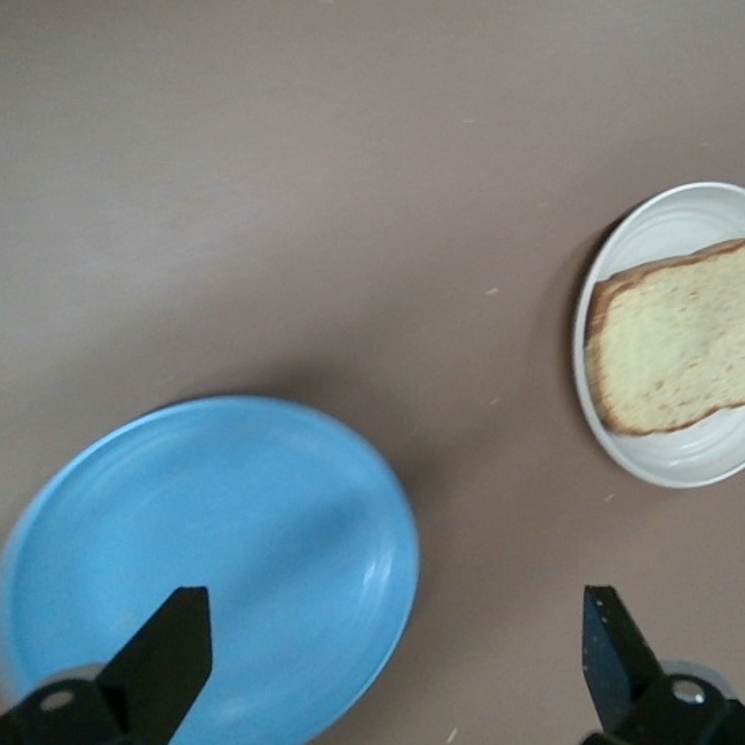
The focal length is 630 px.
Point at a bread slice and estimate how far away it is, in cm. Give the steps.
Location: (674, 346)
Endpoints: (657, 260), (701, 417)
Span in the image = sqrt((701 - 657)^2 + (417 - 260)^2) = 163 px
Real span: about 11.2 cm
Depth = focal length * real span / span in the image = 630 * 11.2 / 163 = 43.3 cm
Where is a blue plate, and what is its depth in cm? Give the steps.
Location: (250, 499)
Endpoints: (20, 519), (405, 617)
Span in the image = sqrt((405 - 20)^2 + (617 - 519)^2) = 397 px
Real span: about 20.5 cm
Depth = focal length * real span / span in the image = 630 * 20.5 / 397 = 32.5 cm
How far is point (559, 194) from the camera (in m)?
0.39
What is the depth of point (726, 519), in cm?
47.1
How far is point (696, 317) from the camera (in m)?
0.42
